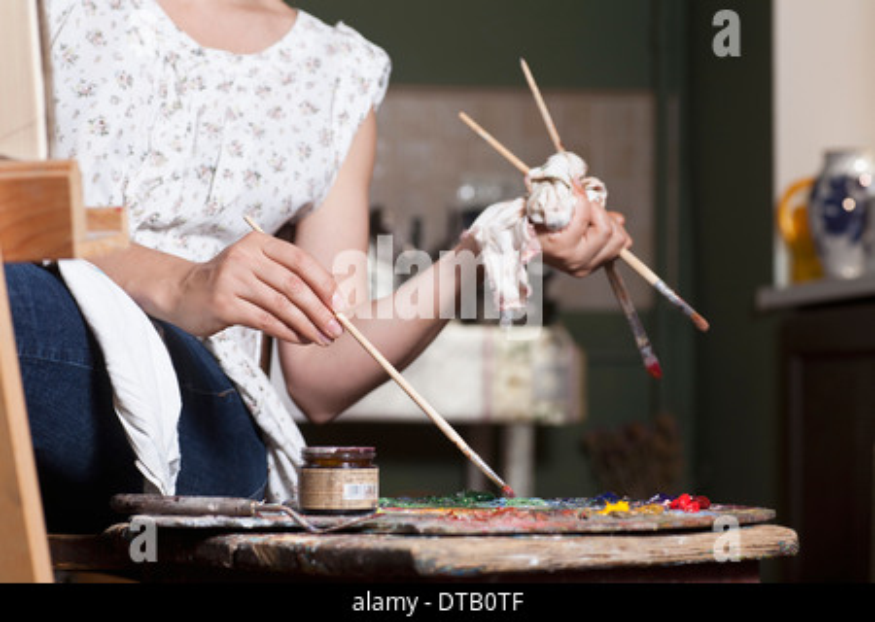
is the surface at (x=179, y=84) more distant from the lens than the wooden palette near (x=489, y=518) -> yes
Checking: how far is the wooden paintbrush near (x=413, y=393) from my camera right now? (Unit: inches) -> That's 63.4 inches.
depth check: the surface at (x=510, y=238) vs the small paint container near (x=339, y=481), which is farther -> The surface at (x=510, y=238) is further away.
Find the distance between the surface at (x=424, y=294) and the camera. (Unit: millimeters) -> Roughly 1907 millimeters.
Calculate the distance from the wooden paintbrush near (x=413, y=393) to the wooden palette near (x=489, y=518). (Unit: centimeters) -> Looks like 18.1 centimeters.
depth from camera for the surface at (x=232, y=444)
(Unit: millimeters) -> 1894 millimeters.
